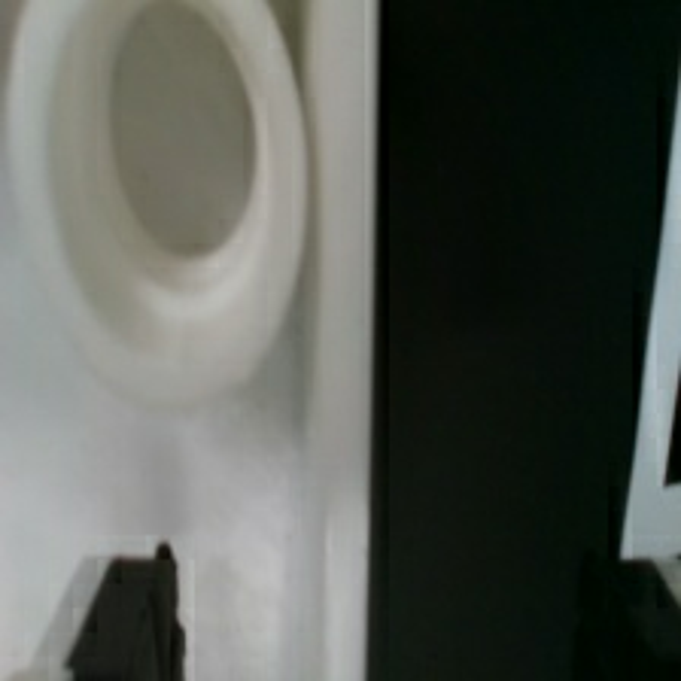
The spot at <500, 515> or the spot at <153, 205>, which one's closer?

spot at <153, 205>

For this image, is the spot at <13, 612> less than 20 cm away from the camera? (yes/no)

Yes.

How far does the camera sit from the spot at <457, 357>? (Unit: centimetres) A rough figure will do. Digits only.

11

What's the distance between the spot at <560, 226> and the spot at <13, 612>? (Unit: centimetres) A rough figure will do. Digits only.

12

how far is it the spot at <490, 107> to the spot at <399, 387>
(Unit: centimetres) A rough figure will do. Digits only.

4

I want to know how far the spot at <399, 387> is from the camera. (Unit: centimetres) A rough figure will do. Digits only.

11

